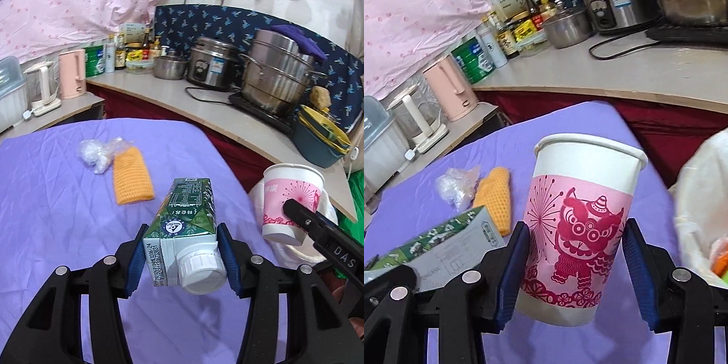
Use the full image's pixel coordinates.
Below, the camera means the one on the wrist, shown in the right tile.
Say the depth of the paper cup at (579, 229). 0.097 m
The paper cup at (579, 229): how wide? 0.045 m
